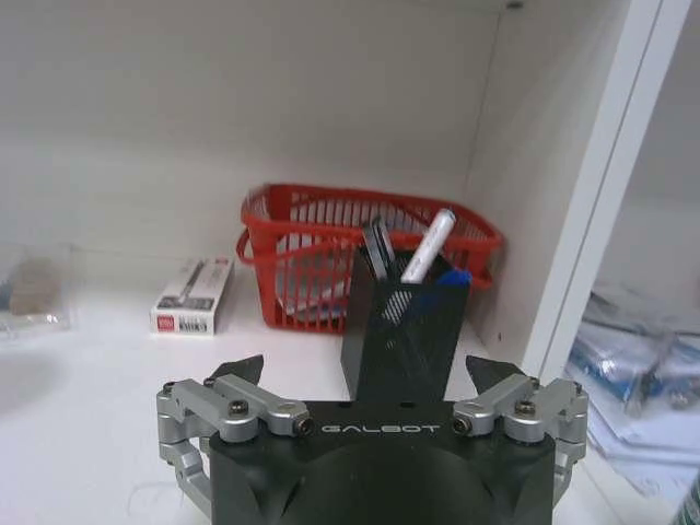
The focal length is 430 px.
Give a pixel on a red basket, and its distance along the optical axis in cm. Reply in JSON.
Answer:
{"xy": [329, 257], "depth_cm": 37.7}

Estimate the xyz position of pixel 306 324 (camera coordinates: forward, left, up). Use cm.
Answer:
(41.7, 3.8, -5.7)

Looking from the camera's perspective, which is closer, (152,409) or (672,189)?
(152,409)

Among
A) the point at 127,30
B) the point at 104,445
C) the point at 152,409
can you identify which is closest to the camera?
the point at 104,445

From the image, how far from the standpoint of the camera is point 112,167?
51.7 centimetres

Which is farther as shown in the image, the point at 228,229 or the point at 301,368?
the point at 228,229

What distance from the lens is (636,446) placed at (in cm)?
30.9

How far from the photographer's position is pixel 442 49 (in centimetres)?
47.9

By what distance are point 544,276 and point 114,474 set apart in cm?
32.5

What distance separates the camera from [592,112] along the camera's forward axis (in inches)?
11.47

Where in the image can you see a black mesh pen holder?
[404, 334]

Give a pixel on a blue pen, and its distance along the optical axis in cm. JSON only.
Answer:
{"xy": [448, 279], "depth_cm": 30.6}

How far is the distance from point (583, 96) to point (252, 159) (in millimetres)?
356

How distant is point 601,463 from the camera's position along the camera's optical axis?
30.0cm

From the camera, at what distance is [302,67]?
482 mm

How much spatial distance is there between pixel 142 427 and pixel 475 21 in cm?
50.6

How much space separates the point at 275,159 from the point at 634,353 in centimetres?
42.0

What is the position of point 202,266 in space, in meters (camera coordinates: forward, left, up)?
(0.493, 0.165, 0.000)

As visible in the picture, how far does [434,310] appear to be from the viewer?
0.985ft

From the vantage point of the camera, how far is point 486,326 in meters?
0.436

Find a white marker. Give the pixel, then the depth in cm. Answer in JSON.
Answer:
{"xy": [427, 246], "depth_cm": 34.3}
